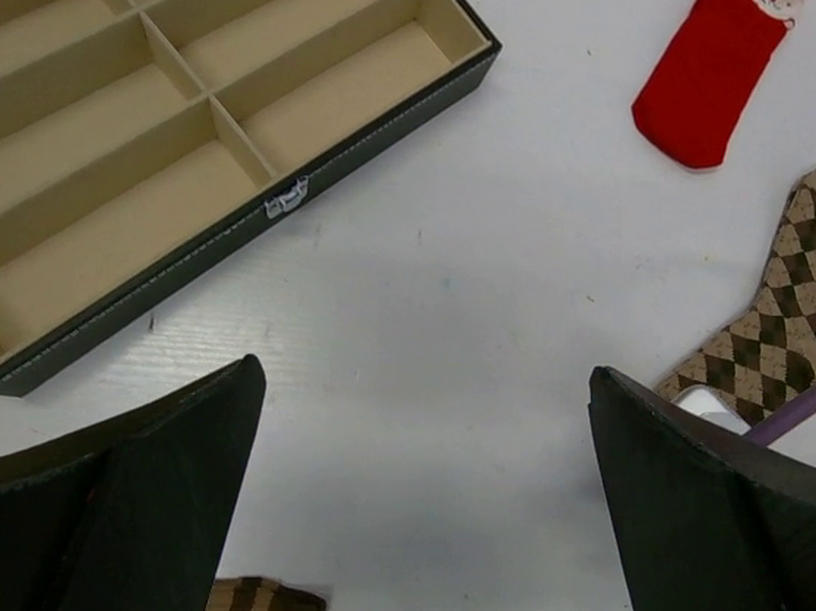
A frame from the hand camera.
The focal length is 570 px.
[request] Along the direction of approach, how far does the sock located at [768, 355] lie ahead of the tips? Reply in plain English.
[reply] That'd be 163 mm.
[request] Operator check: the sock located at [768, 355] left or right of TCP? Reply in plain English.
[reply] I'm going with right.
